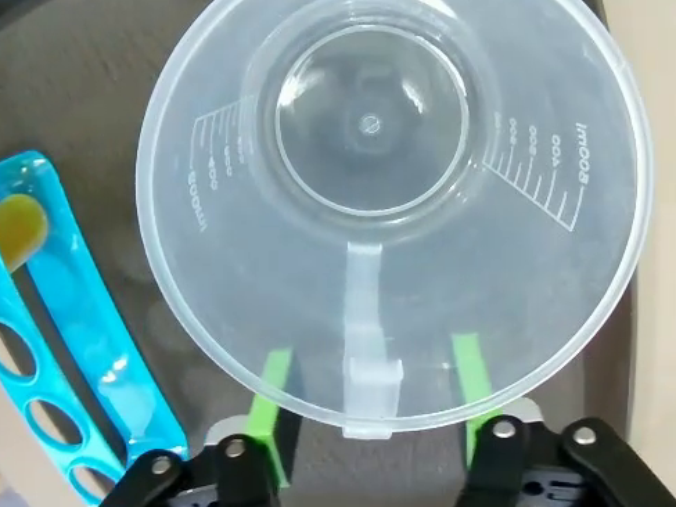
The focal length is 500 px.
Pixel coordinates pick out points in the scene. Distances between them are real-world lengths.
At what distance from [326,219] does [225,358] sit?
105 mm

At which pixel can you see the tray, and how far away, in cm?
(90, 47), 17.8 cm

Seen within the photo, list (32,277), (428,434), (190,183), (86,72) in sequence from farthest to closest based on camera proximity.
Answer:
(428,434) → (32,277) → (86,72) → (190,183)

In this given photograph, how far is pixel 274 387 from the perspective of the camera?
0.097 metres

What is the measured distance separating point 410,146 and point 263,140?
56 millimetres

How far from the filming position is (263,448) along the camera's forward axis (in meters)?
0.106

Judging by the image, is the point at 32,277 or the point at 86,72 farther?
the point at 32,277

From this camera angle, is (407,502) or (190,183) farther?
(407,502)

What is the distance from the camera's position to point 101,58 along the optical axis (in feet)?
0.591

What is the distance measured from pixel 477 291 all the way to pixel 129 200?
14.9 centimetres

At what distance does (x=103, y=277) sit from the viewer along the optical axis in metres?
0.217

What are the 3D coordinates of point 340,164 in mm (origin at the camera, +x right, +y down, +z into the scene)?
(1, -34, 190)

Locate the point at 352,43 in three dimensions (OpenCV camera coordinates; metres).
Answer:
(0.006, -0.077, 0.174)

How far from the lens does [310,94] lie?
0.598 ft

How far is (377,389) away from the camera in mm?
110

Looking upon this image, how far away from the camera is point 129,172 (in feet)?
0.652

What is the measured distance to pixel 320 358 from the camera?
0.116 m

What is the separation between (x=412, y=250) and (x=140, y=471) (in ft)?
0.381

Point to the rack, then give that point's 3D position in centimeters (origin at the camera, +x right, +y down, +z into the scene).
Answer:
(90, 353), at (-12.2, 5.1, 22.6)
